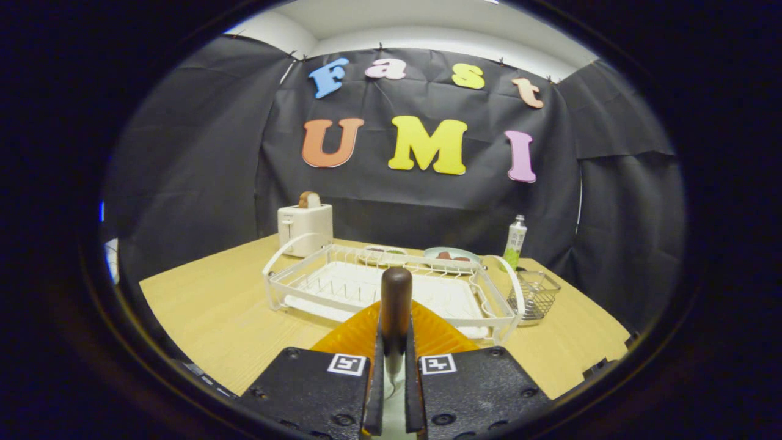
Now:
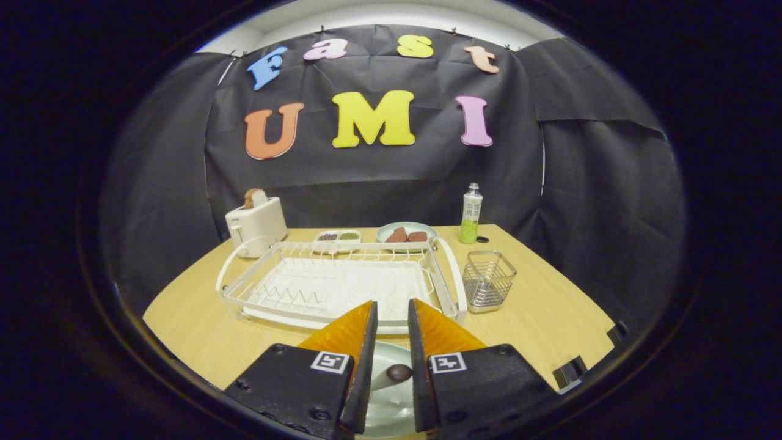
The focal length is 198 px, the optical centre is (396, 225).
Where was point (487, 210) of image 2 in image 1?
[526, 244]
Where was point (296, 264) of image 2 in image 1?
[347, 268]
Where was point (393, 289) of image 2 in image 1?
[446, 300]
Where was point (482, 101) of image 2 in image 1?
[528, 137]
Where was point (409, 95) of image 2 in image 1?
[463, 126]
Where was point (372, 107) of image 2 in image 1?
[429, 134]
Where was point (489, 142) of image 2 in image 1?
[532, 178]
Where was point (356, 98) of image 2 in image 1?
[414, 122]
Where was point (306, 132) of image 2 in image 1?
[364, 149]
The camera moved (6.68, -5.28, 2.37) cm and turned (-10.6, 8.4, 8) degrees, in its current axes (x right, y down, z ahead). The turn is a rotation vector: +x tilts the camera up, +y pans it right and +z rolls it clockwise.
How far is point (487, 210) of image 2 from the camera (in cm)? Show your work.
Same point in image 1: (526, 244)
Lens distortion: too large to triangulate
Estimated depth ≈ 89.5 cm
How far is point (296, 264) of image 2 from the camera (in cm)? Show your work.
Same point in image 1: (347, 268)
Lens distortion: too large to triangulate
Estimated depth ≈ 45.2 cm
